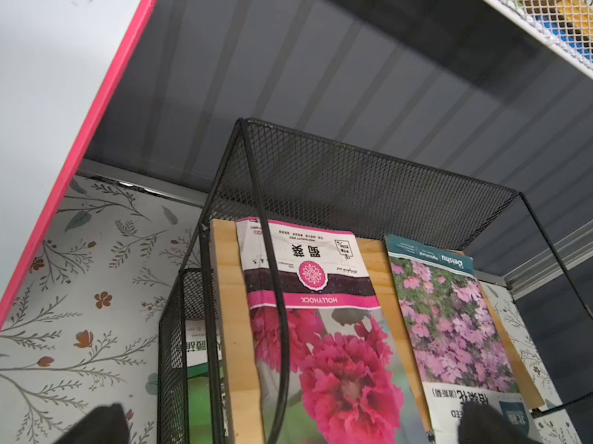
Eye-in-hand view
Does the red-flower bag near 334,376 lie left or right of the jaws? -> right
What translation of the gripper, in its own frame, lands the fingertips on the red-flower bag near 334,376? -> right by 3.0 cm / down by 9.7 cm / forward by 9.8 cm
